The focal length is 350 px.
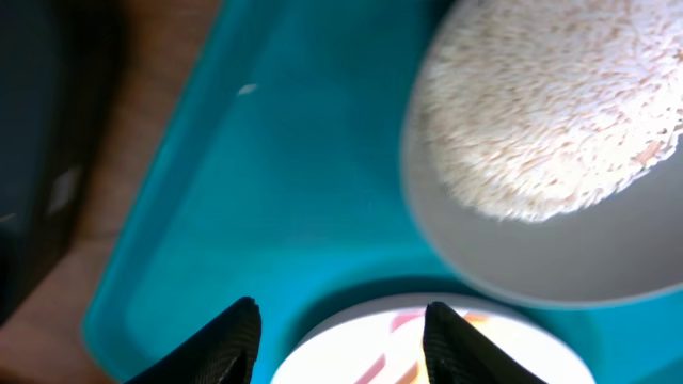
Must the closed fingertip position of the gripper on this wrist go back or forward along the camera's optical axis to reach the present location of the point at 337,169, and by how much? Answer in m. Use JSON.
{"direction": "forward", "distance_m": 0.062}

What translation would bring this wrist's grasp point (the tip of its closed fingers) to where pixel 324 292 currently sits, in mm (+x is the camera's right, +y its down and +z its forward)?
(-9, 21, 95)

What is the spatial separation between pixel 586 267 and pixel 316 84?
4.94 inches

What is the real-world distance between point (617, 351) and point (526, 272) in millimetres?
119

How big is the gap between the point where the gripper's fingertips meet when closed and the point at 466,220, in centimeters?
7.1

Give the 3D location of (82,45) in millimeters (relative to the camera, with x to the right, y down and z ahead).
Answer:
(-91, -52, 121)

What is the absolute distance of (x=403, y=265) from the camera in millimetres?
177

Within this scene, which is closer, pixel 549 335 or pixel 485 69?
pixel 485 69

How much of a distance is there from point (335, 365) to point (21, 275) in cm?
16.5

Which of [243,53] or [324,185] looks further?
[324,185]

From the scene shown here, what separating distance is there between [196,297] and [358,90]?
0.150 metres

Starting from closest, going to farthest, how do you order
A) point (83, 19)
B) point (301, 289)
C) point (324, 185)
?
point (83, 19) → point (324, 185) → point (301, 289)

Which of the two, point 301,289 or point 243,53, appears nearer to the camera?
point 243,53

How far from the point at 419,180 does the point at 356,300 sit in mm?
94

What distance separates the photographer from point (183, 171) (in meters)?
0.160

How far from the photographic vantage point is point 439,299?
17.3 cm

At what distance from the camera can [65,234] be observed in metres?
0.184

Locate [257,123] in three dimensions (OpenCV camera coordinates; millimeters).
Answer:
(-37, -30, 151)

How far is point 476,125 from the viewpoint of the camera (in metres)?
0.131

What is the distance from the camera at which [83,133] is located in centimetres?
14.5

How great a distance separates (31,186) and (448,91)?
16.7cm

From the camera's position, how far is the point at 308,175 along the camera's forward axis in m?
0.160

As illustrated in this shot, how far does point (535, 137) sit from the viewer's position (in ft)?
0.433

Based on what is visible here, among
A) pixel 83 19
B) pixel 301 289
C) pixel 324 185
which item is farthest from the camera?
pixel 301 289

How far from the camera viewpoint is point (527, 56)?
11.9 cm

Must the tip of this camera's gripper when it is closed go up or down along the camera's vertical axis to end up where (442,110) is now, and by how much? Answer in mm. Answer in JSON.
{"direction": "up", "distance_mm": 64}

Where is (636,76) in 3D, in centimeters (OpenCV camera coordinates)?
(10.1, -4.0, 11.8)
